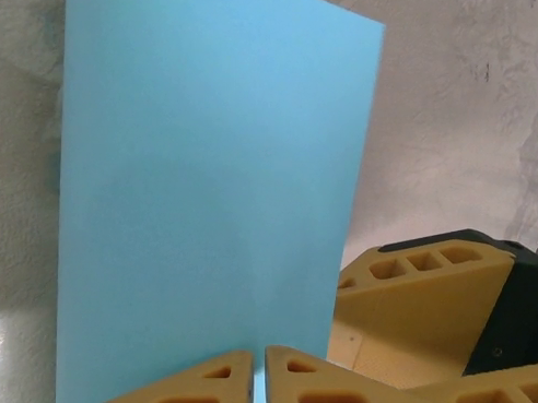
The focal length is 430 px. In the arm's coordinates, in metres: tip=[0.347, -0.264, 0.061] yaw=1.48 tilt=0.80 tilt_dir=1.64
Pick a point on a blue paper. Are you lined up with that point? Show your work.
Blue paper: at (219, 84)
Where the gripper would land if lowered straight down: (147, 293)
Gap right in the image ≈ -0.003 m
Gap up in the image ≈ 0.059 m
Image right, in the arm's axes = (cos(yaw), sin(yaw)) = (cos(1.48), sin(1.48)) = (0.091, 0.996)
Image up, in the arm's axes = (-sin(yaw), cos(yaw)) = (-0.996, 0.091)
Move = gap right × image right + gap up × image up = -0.003 × (0.091, 0.996) + 0.059 × (-0.996, 0.091) = (-0.059, 0.002) m
Target = tip + move = (0.347, -0.264) + (-0.059, 0.002) = (0.288, -0.262) m
Length of the move = √((-0.059)² + 0.002²) = 0.059 m
Lined up (within 0.02 m)? 0.059 ≥ 0.02, so no
